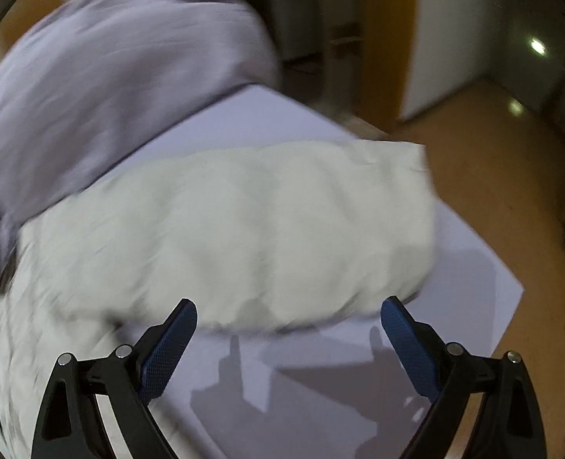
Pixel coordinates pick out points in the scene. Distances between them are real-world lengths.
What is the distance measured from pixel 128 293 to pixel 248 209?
11.8 centimetres

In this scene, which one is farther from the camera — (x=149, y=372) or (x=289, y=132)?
(x=289, y=132)

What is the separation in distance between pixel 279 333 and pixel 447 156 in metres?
1.427

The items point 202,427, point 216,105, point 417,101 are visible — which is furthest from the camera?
point 417,101

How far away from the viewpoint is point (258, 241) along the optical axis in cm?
16.9

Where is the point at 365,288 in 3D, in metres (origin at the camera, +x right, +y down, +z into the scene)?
(0.053, 0.038, 0.144)

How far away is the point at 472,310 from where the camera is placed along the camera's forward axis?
0.141 m

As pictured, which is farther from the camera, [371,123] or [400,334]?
[371,123]

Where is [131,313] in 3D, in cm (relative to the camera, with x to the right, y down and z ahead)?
(-11.8, 6.5, 15.2)

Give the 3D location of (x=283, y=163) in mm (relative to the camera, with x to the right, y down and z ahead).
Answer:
(1, -58, 207)

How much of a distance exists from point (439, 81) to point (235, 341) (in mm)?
1914

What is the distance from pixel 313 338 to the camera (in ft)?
0.503

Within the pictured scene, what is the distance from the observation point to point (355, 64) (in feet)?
3.456

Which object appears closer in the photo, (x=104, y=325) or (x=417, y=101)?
(x=104, y=325)

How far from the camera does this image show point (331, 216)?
0.170 metres

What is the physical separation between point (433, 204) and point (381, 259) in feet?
0.200

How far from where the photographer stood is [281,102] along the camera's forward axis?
0.999 feet

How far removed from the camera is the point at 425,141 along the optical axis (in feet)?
3.870

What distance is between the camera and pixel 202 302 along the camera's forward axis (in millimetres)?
152

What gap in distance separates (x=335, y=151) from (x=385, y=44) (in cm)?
112.6

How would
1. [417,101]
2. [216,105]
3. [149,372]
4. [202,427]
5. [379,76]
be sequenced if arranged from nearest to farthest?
[149,372] < [202,427] < [216,105] < [379,76] < [417,101]

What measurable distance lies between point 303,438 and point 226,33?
48.5cm

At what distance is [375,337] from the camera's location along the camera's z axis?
147 mm
